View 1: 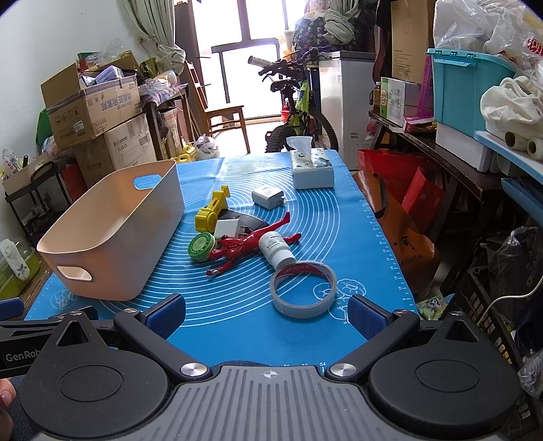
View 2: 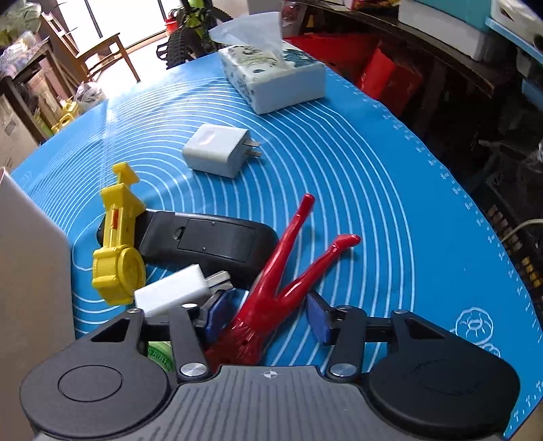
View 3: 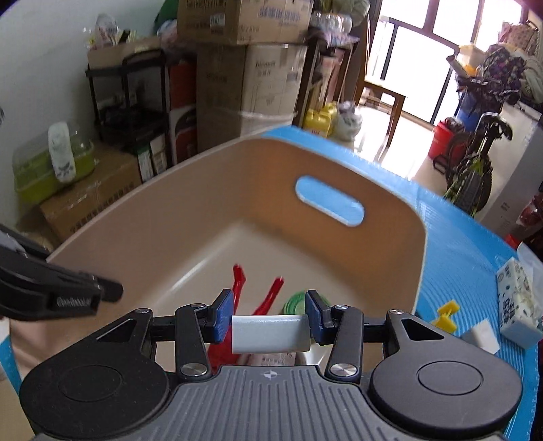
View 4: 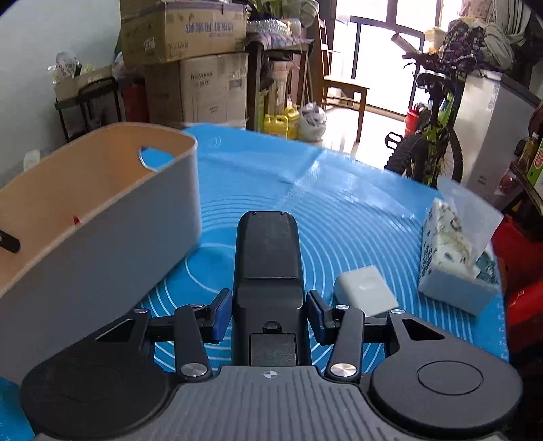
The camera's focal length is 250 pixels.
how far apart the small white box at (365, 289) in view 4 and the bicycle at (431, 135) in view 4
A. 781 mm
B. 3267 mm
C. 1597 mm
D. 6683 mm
A
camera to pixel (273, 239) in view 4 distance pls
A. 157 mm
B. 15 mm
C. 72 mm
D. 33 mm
A
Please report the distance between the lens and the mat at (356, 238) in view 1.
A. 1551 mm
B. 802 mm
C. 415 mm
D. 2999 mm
C
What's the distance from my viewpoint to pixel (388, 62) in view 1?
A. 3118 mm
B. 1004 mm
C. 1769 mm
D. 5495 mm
B
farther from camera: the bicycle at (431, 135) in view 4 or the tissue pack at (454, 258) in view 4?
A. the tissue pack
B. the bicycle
B
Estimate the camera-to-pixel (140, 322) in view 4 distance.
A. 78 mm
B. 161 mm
A
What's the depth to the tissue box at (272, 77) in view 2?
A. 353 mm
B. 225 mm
B
